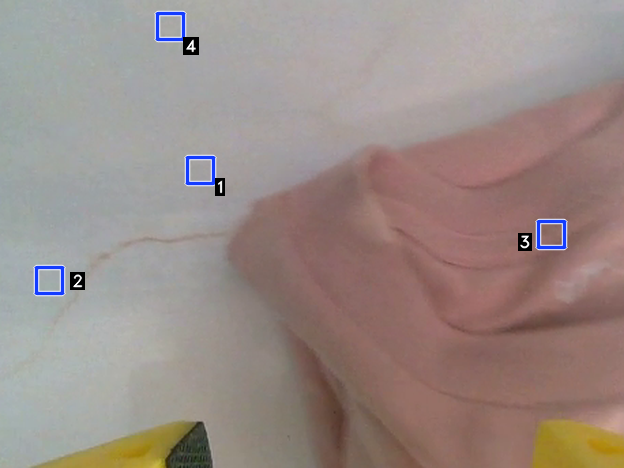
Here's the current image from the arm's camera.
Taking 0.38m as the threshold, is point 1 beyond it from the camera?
nope
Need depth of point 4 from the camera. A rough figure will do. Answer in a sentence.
From the viewpoint of this photo, point 4 is 0.18m away.
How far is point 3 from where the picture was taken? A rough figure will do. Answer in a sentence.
Relative to the camera, point 3 sits at a depth of 0.16m.
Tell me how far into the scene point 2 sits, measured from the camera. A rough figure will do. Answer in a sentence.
In this image, the depth of point 2 is roughly 0.16m.
